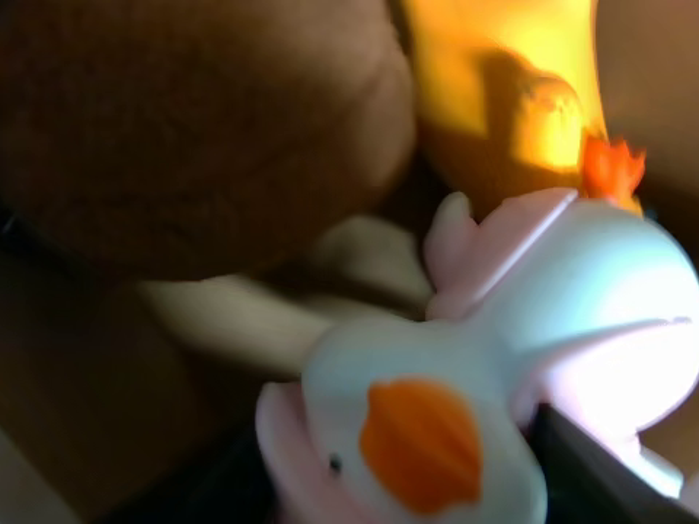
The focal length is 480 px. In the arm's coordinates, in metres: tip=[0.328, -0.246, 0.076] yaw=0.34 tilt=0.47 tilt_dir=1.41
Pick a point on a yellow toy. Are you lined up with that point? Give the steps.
Yellow toy: at (504, 72)
Spot straight below the gripper: (388, 429)
Gap right in the picture ≈ 0.031 m
Gap up in the picture ≈ 0.079 m
Picture right, in the arm's axes = (cos(yaw), sin(yaw)) = (cos(0.34), sin(0.34)) = (0.943, 0.333)
Picture up, in the arm's axes = (-sin(yaw), cos(yaw)) = (-0.333, 0.943)
Move = gap right · picture right + gap up · picture up = 0.031 · (0.943, 0.333) + 0.079 · (-0.333, 0.943) = (0.003, 0.085) m
Goal = tip + move = (0.328, -0.246) + (0.003, 0.085) = (0.331, -0.161) m
Length of the move = √(0.003² + 0.085²) = 0.085 m
Lined up (within 0.02 m)? 0.085 ≥ 0.02, so no
